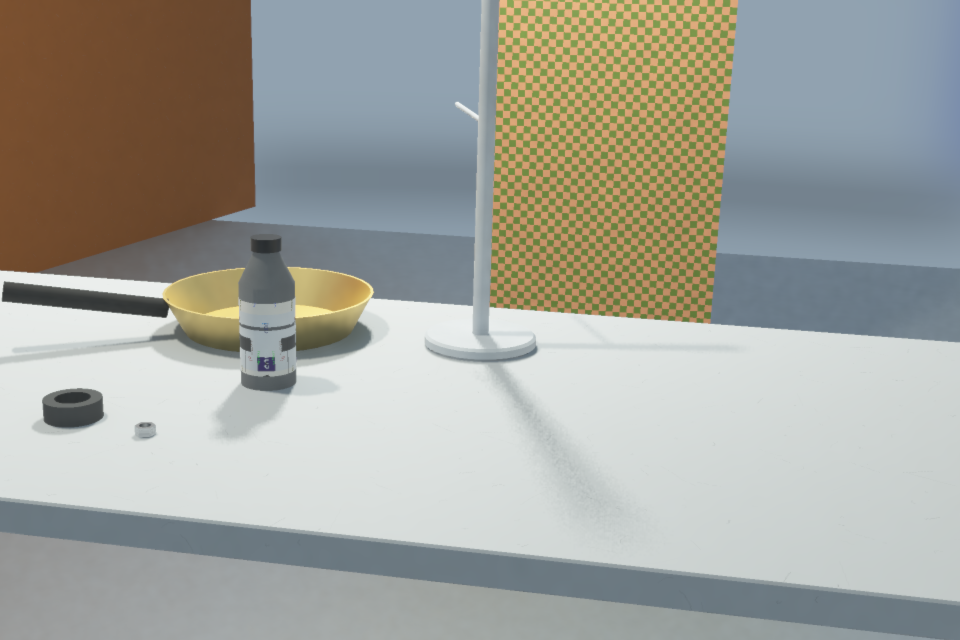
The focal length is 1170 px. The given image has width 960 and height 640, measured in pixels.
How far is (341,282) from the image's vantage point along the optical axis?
4.715ft

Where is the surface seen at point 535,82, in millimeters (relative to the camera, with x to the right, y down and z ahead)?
(144, -618, 3044)

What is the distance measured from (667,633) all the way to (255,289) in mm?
1403

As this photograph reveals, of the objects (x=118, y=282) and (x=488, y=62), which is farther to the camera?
(x=118, y=282)

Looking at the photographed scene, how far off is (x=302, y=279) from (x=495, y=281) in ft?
5.80

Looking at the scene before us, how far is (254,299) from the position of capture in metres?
1.13

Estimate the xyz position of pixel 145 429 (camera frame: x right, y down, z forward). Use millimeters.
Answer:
(-294, 96, 1029)

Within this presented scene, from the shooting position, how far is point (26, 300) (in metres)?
1.24

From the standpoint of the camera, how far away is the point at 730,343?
1361mm

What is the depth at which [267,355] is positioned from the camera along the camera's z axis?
1.15 m

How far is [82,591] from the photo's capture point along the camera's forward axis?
2.33 m

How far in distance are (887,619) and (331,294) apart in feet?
2.70

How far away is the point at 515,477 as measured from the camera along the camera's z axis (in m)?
0.97

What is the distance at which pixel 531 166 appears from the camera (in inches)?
122.22

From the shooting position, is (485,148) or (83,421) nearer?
(83,421)

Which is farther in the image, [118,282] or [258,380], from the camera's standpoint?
[118,282]

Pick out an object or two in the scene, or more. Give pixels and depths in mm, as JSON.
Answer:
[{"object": "bottle", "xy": [267, 318], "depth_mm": 1137}, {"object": "pan", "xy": [221, 302], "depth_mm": 1426}]

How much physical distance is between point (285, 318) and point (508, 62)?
202.8cm
